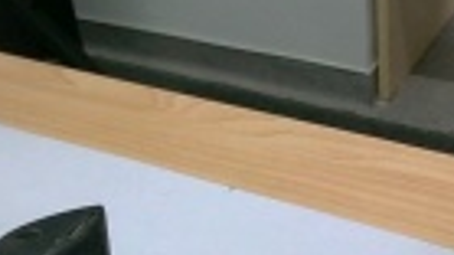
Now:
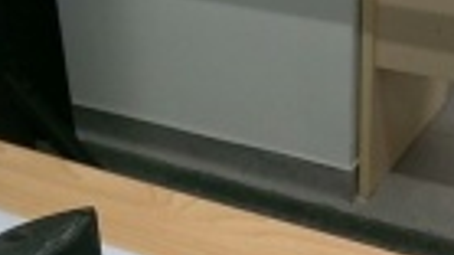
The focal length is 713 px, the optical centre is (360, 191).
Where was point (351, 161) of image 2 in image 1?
[369, 64]
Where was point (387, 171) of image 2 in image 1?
[407, 73]
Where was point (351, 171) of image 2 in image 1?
[369, 74]
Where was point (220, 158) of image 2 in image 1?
[234, 67]
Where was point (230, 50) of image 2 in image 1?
out of view
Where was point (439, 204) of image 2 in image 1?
out of view
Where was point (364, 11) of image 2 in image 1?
out of view
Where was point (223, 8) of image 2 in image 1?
out of view
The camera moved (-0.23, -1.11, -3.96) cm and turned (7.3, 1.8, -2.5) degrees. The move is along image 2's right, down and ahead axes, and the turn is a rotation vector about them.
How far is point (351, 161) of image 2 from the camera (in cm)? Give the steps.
In image 1: (369, 64)
Lens distortion: small
With the camera's turn undone = (369, 64) rotated by (-7.3, -1.8, 2.5) degrees = (350, 156)
Parallax in y = 156 - 161 = -5 px, too small to triangulate
Depth ~ 160.6 cm
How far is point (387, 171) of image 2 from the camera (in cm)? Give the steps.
In image 1: (407, 73)
Lens distortion: small
With the camera's turn undone = (407, 73) rotated by (-7.3, -1.8, 2.5) degrees = (387, 167)
Parallax in y = 167 - 171 = -4 px, too small to triangulate
Depth ~ 172.5 cm
